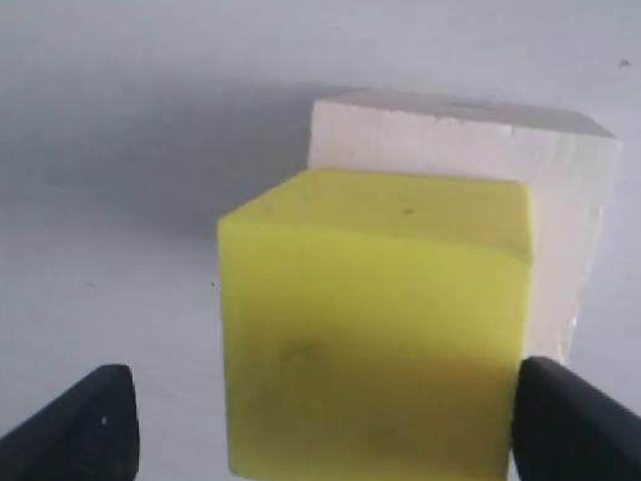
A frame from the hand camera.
Of the large cube at (x=540, y=199) and the point at (x=9, y=142), the one with the larger depth is the point at (x=9, y=142).
Along the camera's viewing axis, the yellow cube at (x=376, y=347) is 120 millimeters out.
Of the two, the point at (x=458, y=28) and the point at (x=12, y=405), the one nearest the camera is the point at (x=458, y=28).
The yellow cube at (x=376, y=347) and the large cube at (x=540, y=199) are 70 millimeters apart.
